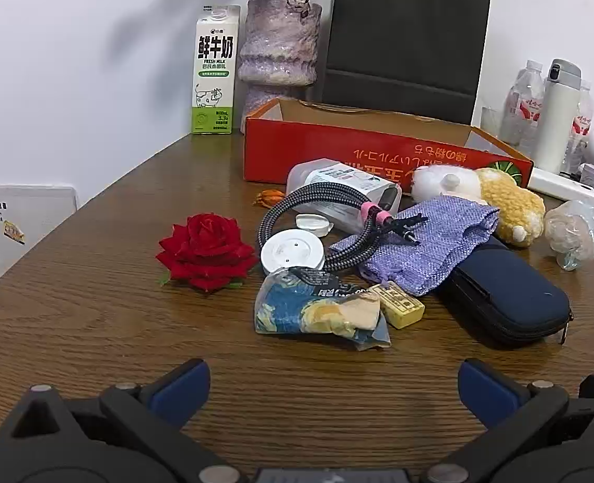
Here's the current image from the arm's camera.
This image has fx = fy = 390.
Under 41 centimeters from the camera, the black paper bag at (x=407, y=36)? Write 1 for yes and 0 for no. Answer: 0
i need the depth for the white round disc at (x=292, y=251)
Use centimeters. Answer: 25.0 centimeters.
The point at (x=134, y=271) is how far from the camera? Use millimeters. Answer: 256 millimeters.
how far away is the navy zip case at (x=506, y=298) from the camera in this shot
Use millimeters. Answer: 203 millimeters.
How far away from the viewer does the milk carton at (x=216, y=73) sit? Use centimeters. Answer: 61.8 centimeters.
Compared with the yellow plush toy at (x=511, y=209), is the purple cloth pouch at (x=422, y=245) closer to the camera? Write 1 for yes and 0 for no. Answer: 1
